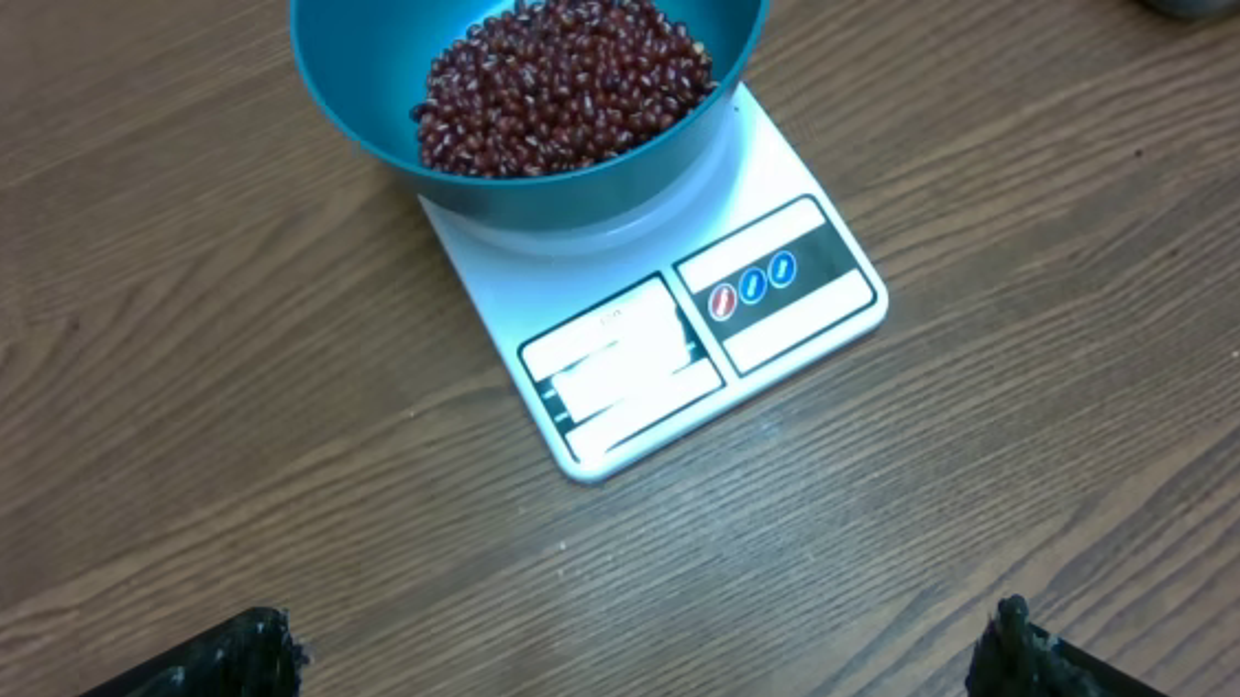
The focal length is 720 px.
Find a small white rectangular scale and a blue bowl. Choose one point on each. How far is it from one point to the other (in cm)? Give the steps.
Small white rectangular scale: at (658, 308), depth ≈ 29.3 cm
Blue bowl: at (370, 42), depth ≈ 28.1 cm
Offset in the image plane ≈ 15.5 cm
Depth offset = 29.3 - 28.1 = 1.2 cm
Distance = sqrt(offset in the image plane^2 + depth offset^2) = sqrt(15.5^2 + 1.2^2) = 15.5 cm
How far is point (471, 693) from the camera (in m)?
0.272
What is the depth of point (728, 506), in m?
0.287
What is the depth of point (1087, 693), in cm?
7.2
